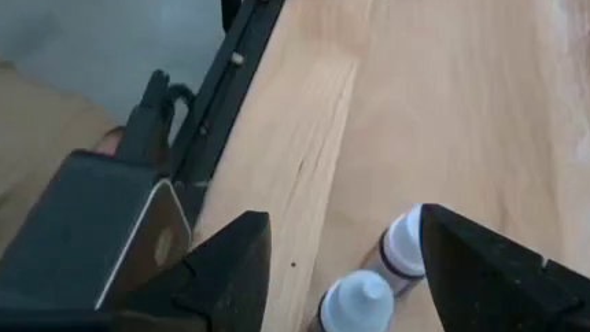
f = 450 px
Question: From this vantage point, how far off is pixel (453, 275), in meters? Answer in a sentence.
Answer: Pixel (453, 275) lies at roughly 0.086m from the camera.

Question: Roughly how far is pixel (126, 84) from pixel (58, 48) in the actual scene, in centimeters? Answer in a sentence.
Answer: The real-world distance between pixel (126, 84) and pixel (58, 48) is approximately 22.4cm.

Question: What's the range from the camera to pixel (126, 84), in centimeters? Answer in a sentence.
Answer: Looking through the camera, pixel (126, 84) is about 111.6cm away.

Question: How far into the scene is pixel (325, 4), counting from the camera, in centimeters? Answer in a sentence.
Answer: Measured from the camera, pixel (325, 4) is 23.4cm away.

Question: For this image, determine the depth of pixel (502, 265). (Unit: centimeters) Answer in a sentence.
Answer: The depth of pixel (502, 265) is 7.1cm.

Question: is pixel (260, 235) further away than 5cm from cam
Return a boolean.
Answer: true

